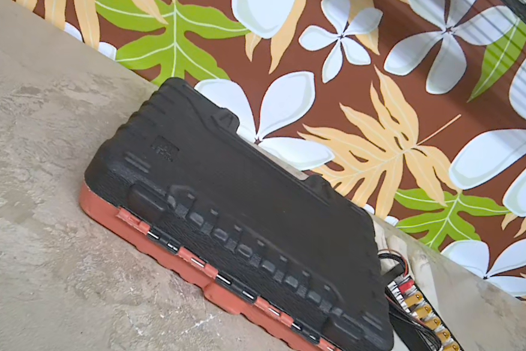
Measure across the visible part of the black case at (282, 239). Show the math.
Actual span ≈ 25.4 cm
Edges: (122, 125), (387, 314)
Span in the image = sqrt((387 - 122)^2 + (314 - 125)^2) = 325 px
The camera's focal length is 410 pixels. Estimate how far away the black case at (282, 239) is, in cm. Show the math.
Depth = focal length * actual span / span in the image = 410 * 25.4 / 325 = 32.0 cm
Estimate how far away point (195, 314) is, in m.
0.305
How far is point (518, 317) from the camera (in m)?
0.666
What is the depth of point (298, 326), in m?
0.308
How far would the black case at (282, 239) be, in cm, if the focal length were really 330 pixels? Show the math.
Depth = focal length * actual span / span in the image = 330 * 25.4 / 325 = 25.8 cm
